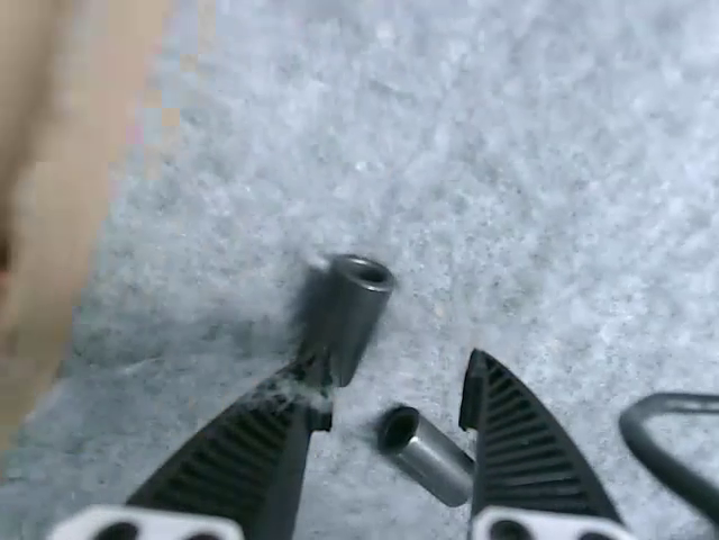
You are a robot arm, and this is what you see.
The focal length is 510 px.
<question>Calculate the distance from the surface at (502, 72) to the box wall at (45, 180). Measure in m.</question>
<answer>0.113</answer>
<question>Calculate the distance from the surface at (164, 35) to the surface at (601, 48). Measure in m.</question>
<answer>0.104</answer>
<question>Calculate the distance from the surface at (698, 320) to the surface at (408, 309). Measure in m.</question>
<answer>0.091</answer>
<question>Calculate the distance from the surface at (171, 383) to the surface at (142, 97). Measure in m.</question>
<answer>0.082</answer>
<question>Tell me how far into the scene the box wall at (45, 180) sits, measured from the camera. Measure in m.</question>
<answer>0.120</answer>
